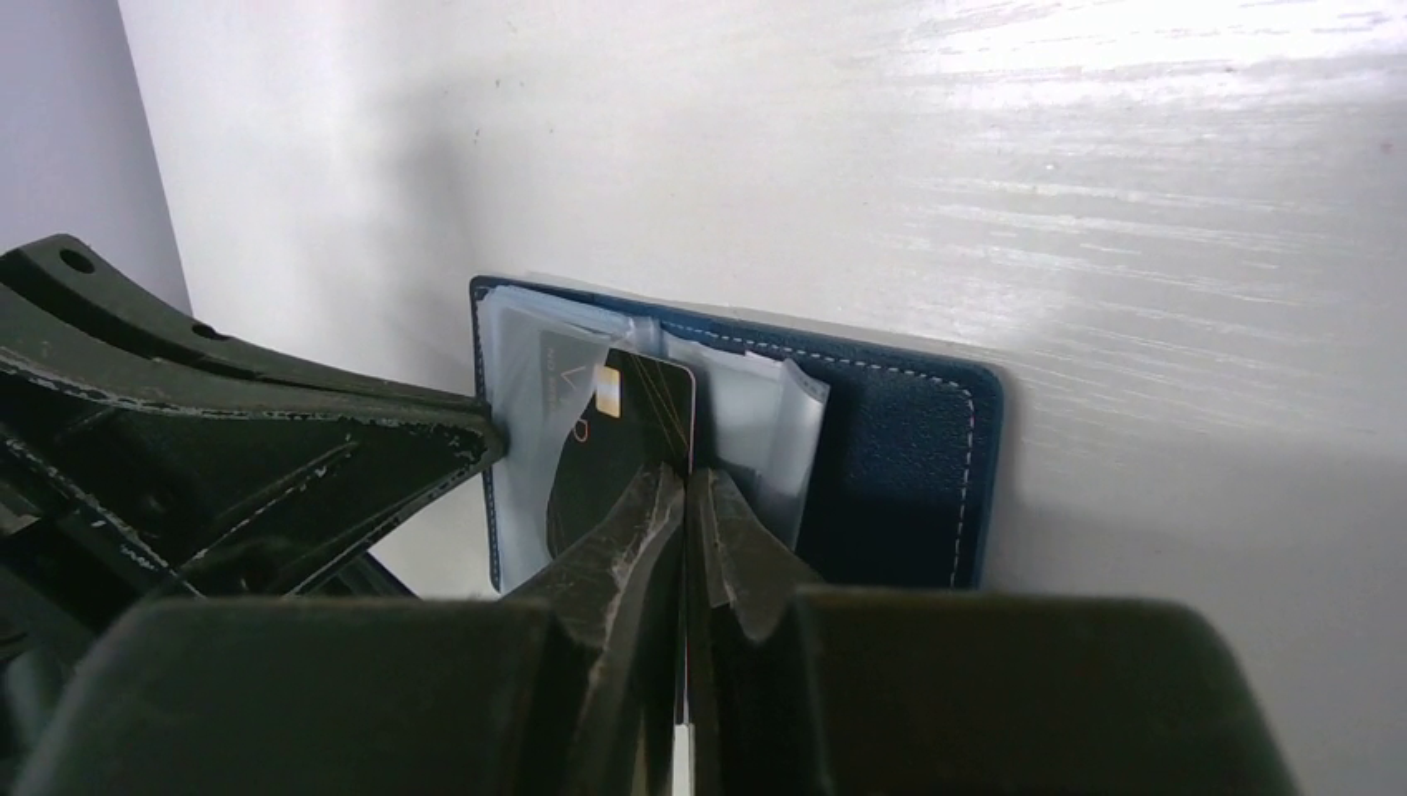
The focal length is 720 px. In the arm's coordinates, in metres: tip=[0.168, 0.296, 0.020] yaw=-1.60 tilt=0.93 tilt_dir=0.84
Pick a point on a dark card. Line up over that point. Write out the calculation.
Dark card: pixel (632, 431)
Going straight down, the gripper lands at: (692, 479)
Offset right in the picture ≈ -0.019 m
Offset up in the picture ≈ 0.004 m
Picture right, in the arm's axes = (cos(yaw), sin(yaw)) = (cos(-1.60), sin(-1.60)) = (-0.029, -1.000)
Picture up, in the arm's axes = (-sin(yaw), cos(yaw)) = (1.000, -0.029)
Move = offset right × picture right + offset up × picture up = -0.019 × (-0.029, -1.000) + 0.004 × (1.000, -0.029) = (0.005, 0.019) m
Target = tip + move = (0.168, 0.296) + (0.005, 0.019) = (0.173, 0.315) m
Distance to move = √(0.005² + 0.019²) = 0.01965 m
Lined up before moving (within 0.02 m)? 0.01965 < 0.02, so yes
